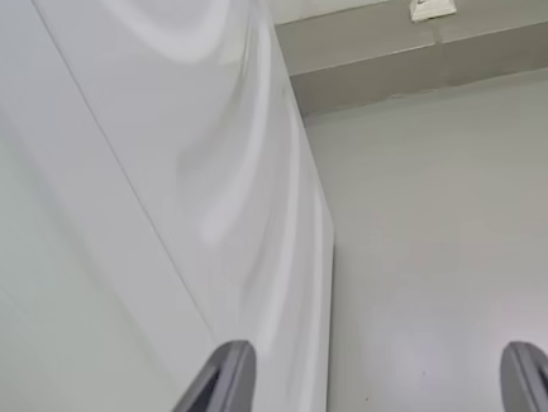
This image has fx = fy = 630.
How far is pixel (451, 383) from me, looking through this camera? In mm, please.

518

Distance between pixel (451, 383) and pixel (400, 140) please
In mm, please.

413

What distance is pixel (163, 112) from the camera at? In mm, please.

310

